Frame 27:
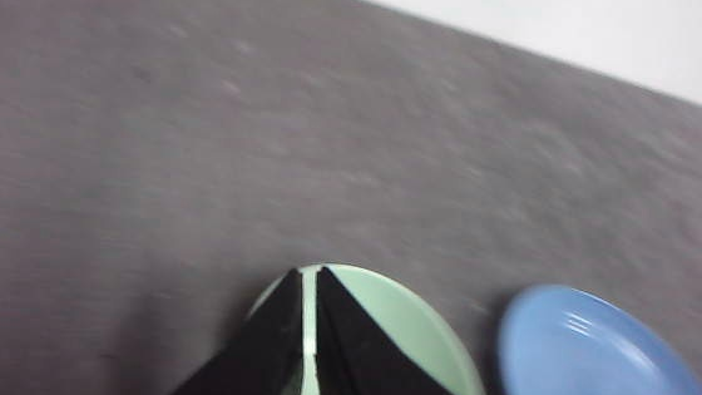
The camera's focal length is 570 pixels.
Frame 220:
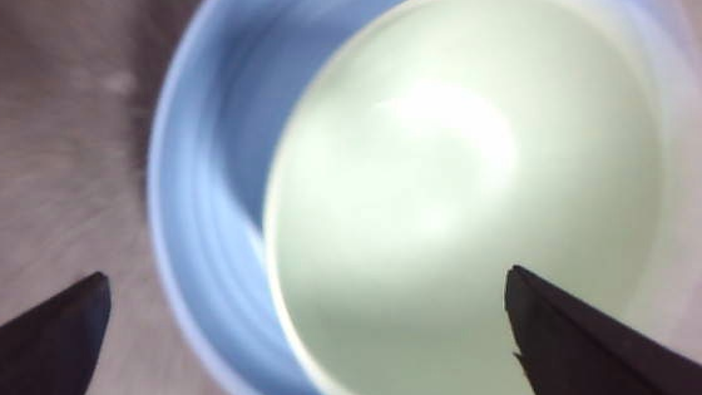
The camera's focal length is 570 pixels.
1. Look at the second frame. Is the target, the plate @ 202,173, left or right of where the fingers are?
left
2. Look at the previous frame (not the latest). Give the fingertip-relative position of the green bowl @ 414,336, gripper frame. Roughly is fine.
right: 6 centimeters, then down: 15 centimeters, then forward: 18 centimeters
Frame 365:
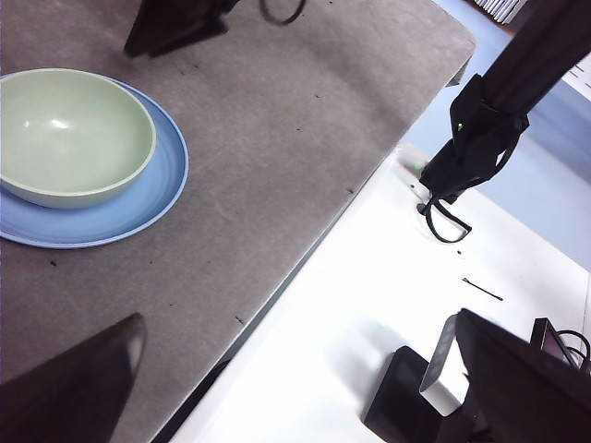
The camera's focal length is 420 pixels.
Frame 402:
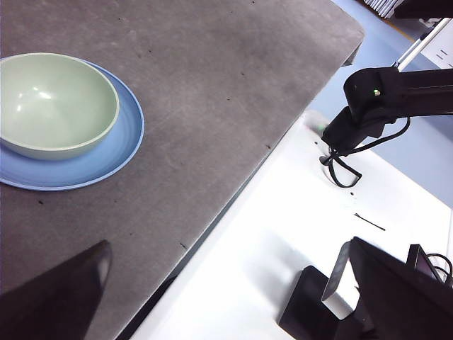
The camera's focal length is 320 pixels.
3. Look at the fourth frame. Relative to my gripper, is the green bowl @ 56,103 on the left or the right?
left
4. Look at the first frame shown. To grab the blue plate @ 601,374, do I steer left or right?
right
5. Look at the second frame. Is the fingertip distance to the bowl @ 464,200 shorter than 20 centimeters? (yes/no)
yes
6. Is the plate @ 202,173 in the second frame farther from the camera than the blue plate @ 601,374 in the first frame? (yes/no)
no
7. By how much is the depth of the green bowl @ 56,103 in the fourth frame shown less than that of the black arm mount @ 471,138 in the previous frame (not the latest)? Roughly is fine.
7 centimeters
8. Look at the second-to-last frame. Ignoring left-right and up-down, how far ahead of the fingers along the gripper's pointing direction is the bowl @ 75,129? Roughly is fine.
31 centimeters
